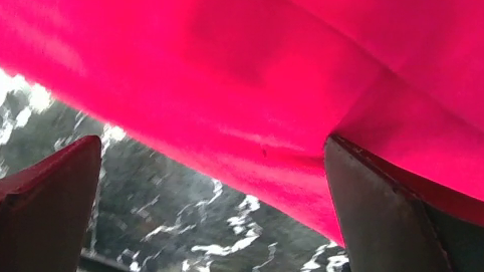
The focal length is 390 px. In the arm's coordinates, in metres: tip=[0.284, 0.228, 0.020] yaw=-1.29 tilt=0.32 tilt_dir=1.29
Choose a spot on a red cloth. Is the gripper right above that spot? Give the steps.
Red cloth: at (239, 4)
Going straight down, the gripper lands at: (217, 127)
Gap right in the image ≈ 0.006 m
Gap up in the image ≈ 0.054 m
Image right, in the arm's axes = (cos(yaw), sin(yaw)) = (cos(-1.29), sin(-1.29)) = (0.277, -0.961)
Image up, in the arm's axes = (-sin(yaw), cos(yaw)) = (0.961, 0.277)
Move = gap right × image right + gap up × image up = 0.006 × (0.277, -0.961) + 0.054 × (0.961, 0.277) = (0.054, 0.009) m
Target = tip + move = (0.284, 0.228) + (0.054, 0.009) = (0.338, 0.237) m
Distance to move = √(0.054² + 0.009²) = 0.055 m
Lined up (within 0.02 m)? 0.055 ≥ 0.02, so no
